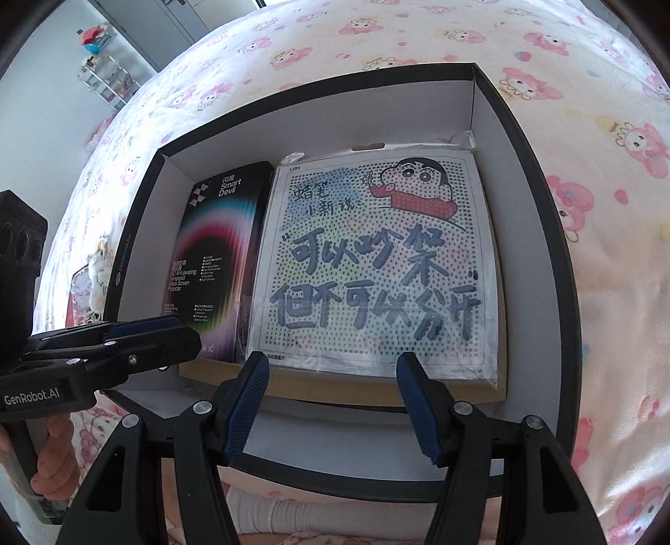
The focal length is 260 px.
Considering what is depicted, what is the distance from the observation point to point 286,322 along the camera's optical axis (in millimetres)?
175

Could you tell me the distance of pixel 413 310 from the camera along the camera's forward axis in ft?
0.504

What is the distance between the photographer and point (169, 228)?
0.735 ft

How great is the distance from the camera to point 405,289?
0.521ft

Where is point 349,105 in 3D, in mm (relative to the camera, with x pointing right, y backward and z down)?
(11, -178, -133)

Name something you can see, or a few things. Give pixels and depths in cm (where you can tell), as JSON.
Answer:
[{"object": "cartoon bead sheet", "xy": [374, 261], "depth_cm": 17.0}, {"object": "open box", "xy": [544, 235], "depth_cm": 9.4}, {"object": "bed", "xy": [570, 61]}]

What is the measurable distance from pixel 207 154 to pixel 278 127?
8.1 cm

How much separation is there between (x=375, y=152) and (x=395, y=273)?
0.106 meters

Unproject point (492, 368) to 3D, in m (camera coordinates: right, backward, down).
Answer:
(0.095, -0.130, 0.056)

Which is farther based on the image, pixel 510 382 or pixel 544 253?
pixel 510 382

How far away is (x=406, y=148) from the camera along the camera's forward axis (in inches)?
7.64

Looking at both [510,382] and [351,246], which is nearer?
[510,382]

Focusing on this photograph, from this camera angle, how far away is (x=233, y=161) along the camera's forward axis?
237 mm

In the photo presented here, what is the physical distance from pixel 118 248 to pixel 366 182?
8.45 inches

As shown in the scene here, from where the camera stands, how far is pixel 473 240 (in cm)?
15.5

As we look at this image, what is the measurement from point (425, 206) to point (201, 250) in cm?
19.0

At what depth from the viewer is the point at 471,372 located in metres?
0.132
